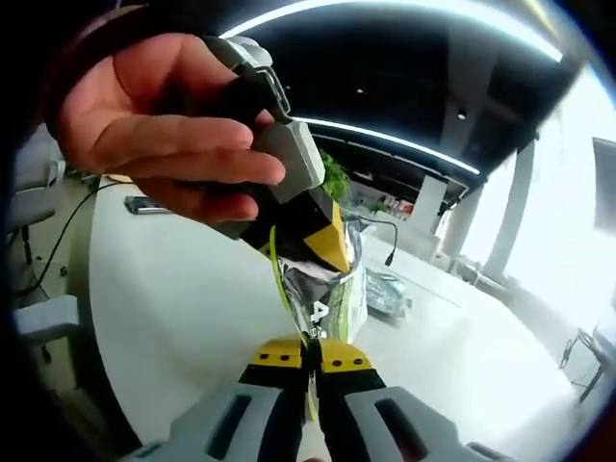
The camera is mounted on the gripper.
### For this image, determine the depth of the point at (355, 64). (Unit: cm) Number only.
202.2

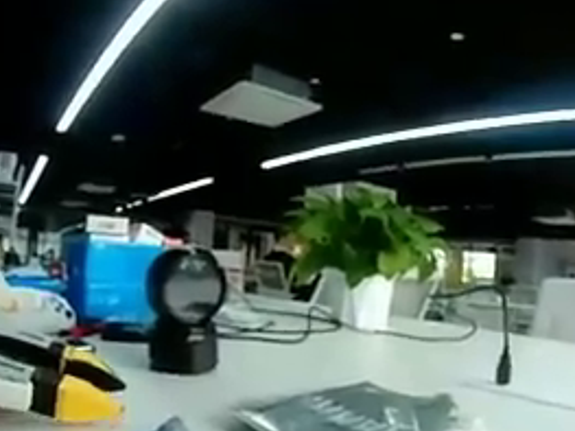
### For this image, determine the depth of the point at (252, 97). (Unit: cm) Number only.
432.4

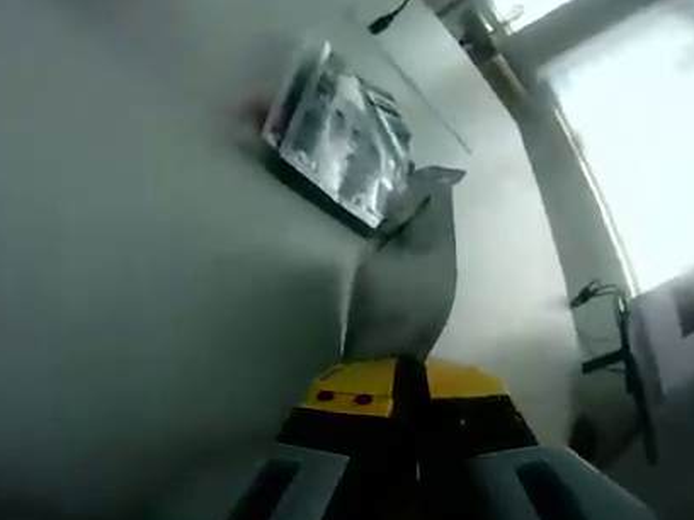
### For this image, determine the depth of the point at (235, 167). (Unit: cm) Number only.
20.8

